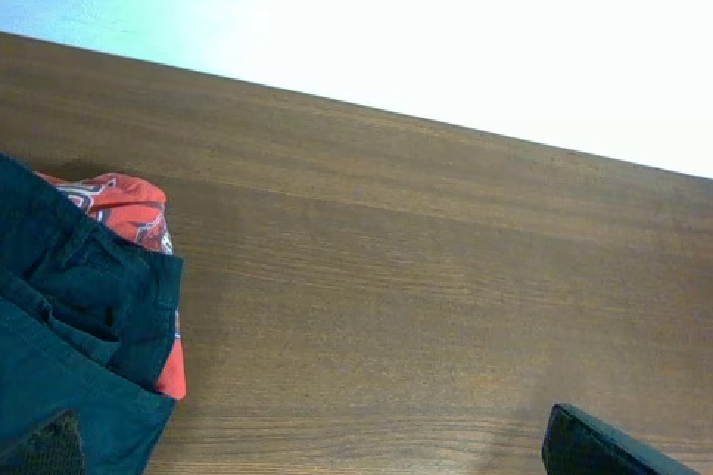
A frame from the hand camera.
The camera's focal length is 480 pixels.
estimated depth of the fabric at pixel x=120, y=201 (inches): 16.6
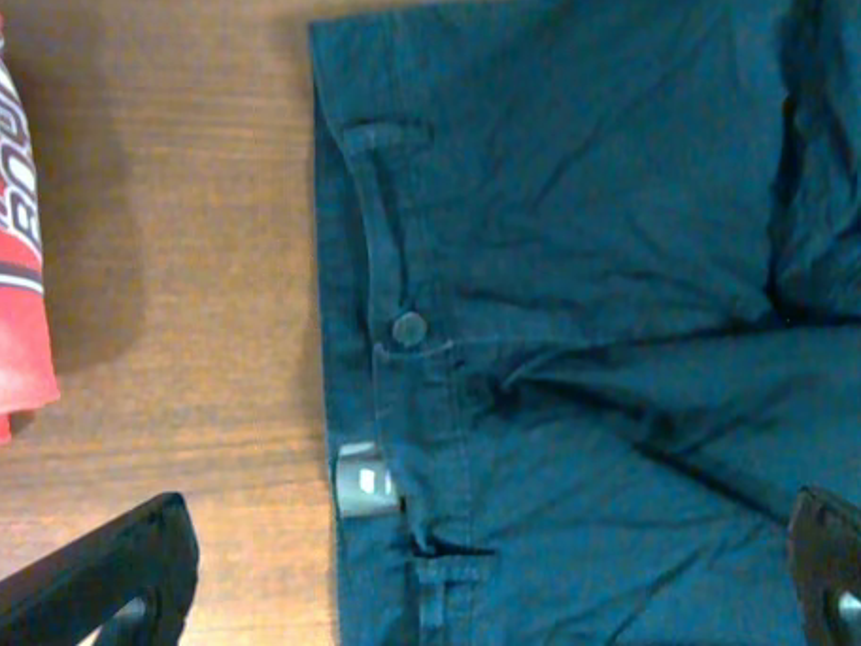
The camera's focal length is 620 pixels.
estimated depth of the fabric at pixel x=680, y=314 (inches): 12.6
